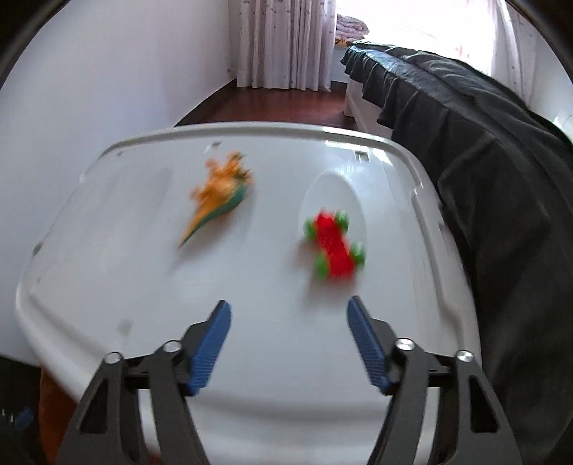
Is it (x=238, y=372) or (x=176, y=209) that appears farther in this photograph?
(x=176, y=209)

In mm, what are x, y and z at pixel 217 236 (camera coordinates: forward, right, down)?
(210, -70, -12)

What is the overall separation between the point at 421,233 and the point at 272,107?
149.1cm

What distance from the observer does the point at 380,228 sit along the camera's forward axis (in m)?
0.219

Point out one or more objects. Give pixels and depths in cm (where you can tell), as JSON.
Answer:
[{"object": "dark blanket", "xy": [483, 143]}, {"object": "car", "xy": [335, 247], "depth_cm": 18.4}, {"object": "dinosaur", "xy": [220, 197], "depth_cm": 20.5}]

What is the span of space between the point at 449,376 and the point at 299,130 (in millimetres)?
364

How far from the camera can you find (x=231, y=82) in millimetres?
1500

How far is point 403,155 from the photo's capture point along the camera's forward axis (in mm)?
300

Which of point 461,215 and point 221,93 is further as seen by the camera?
point 221,93

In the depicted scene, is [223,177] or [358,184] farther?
[358,184]

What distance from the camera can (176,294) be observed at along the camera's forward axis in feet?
0.568

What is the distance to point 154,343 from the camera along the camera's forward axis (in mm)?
145

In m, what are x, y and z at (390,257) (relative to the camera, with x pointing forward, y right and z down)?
(0.199, 0.099, 0.009)

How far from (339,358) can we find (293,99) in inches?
69.84

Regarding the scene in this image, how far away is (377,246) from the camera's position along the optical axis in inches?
8.10

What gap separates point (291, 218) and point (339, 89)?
2.084 metres

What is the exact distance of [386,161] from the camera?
294 millimetres

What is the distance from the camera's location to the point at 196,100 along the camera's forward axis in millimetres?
1096
